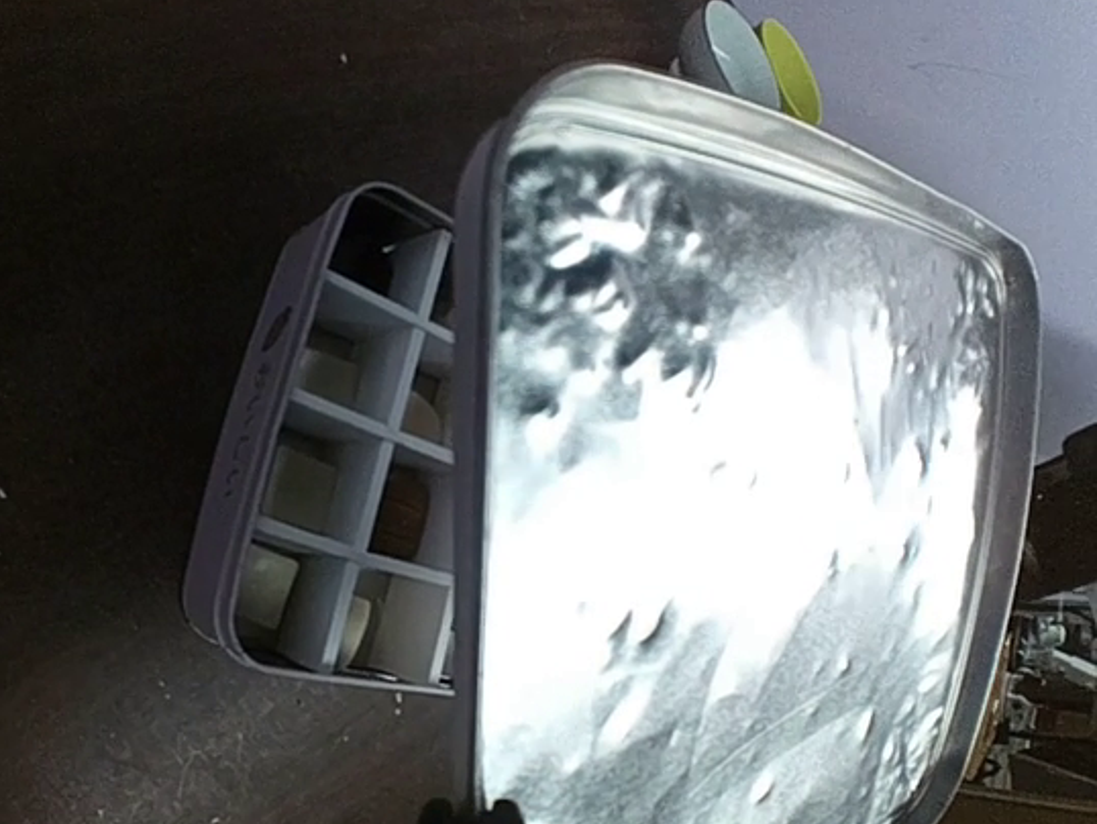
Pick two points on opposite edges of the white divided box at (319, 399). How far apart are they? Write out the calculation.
Actual span: about 16.4 cm
Opposite edges: (319, 221), (319, 676)
Span in the image = 676 - 221 = 455 px
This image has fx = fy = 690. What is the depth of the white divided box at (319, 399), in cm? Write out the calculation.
Distance = focal length * actual span / span in the image = 690 * 16.4 / 455 = 24.9 cm
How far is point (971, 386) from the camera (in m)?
0.15
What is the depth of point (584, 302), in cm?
9.9
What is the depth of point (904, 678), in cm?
15.6
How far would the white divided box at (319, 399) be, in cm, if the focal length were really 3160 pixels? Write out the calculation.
Distance = focal length * actual span / span in the image = 3160 * 16.4 / 455 = 113.9 cm
